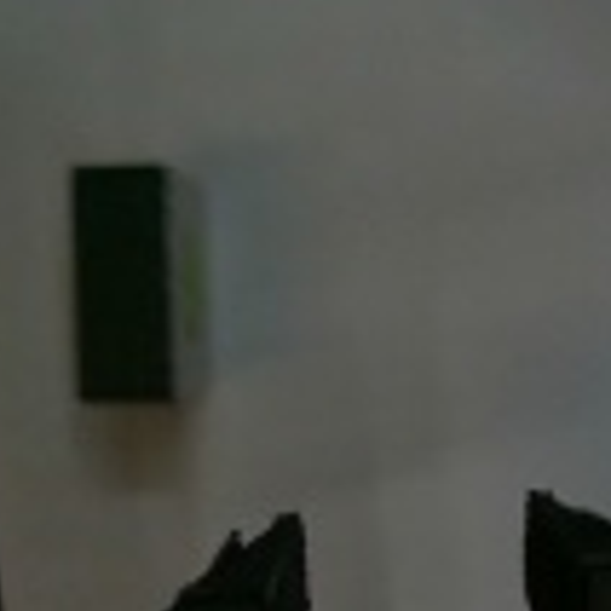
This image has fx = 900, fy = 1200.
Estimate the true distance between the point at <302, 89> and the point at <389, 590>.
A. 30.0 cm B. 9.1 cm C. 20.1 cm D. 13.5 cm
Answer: B.
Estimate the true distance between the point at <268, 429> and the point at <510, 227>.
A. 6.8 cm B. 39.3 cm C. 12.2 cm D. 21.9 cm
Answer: A.
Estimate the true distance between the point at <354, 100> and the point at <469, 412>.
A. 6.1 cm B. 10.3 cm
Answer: A.
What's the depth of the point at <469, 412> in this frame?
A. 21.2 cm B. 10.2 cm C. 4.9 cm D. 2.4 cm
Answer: A.
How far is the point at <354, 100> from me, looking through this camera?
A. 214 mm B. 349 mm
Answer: A.
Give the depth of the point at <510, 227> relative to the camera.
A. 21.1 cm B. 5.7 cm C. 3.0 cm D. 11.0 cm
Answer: A.
